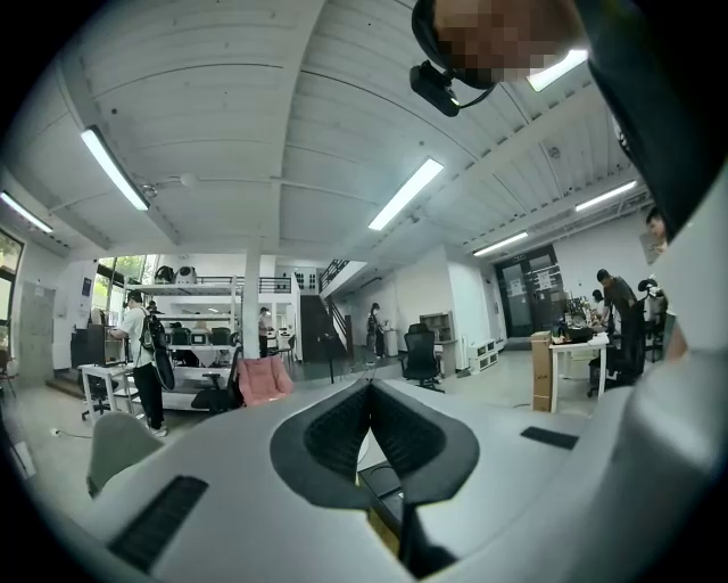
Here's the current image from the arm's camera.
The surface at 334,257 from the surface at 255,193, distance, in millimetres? around 1874 millimetres
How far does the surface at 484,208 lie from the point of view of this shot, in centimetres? around 240.9 centimetres
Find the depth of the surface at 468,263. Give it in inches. around 155.9 inches
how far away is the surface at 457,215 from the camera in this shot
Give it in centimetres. around 263.4 centimetres
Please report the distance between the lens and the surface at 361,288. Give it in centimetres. around 620.6 centimetres
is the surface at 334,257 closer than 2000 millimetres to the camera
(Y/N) N
